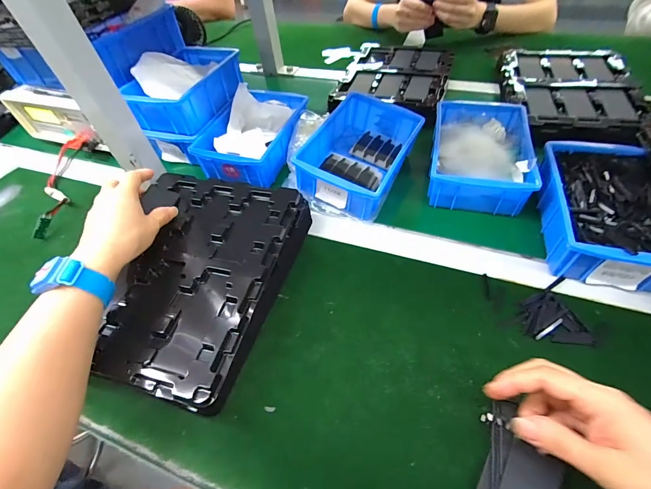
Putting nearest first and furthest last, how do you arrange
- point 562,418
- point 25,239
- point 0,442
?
point 0,442 → point 562,418 → point 25,239

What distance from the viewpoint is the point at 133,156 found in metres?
0.476

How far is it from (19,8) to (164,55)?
26.5cm

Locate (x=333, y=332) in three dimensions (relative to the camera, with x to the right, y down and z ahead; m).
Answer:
(0.009, 0.099, 0.365)

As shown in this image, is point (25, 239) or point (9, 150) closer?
point (25, 239)

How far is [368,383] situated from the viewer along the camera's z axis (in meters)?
0.330

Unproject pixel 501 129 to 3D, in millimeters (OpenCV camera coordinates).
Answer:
(272, -178, 500)

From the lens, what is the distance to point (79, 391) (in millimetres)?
272

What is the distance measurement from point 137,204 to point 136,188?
25 mm

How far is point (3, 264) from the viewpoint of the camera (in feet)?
1.525

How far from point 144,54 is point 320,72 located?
1.262 ft

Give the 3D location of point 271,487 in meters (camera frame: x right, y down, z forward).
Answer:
(-0.048, 0.213, 0.283)

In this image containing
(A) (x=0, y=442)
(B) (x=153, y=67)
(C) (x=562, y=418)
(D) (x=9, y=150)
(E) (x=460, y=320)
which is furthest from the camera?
(D) (x=9, y=150)

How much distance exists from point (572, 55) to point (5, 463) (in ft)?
3.335

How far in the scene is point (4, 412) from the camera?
22.4cm

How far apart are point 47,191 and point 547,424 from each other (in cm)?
73.9

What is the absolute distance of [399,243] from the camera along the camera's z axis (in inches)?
17.25

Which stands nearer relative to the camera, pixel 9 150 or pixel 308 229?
pixel 308 229

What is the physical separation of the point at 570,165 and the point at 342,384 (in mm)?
404

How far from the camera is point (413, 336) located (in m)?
0.353

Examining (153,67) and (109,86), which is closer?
(109,86)

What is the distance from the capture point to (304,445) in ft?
0.990

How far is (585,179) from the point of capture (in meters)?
0.408
